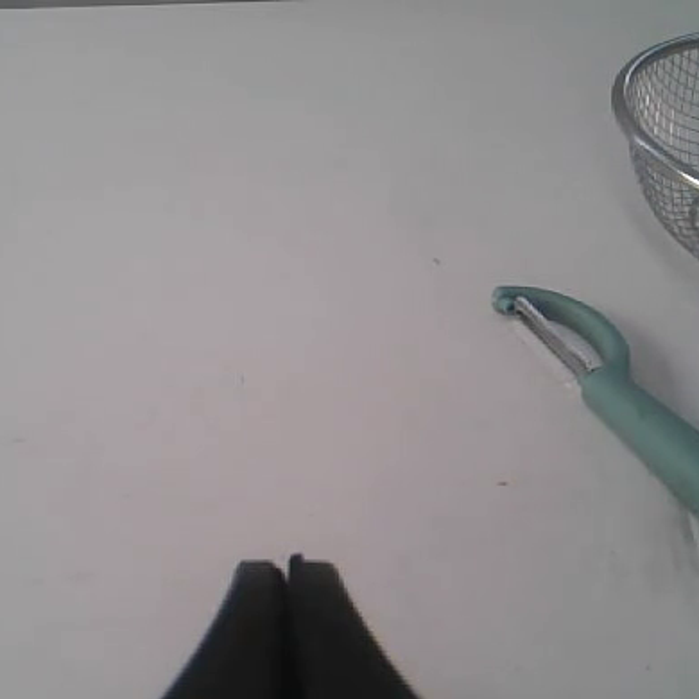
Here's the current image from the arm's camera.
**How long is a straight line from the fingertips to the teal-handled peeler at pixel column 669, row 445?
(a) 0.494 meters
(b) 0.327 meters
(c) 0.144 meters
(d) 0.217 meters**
d

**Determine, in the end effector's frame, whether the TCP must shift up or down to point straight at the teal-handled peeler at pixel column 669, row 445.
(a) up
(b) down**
b

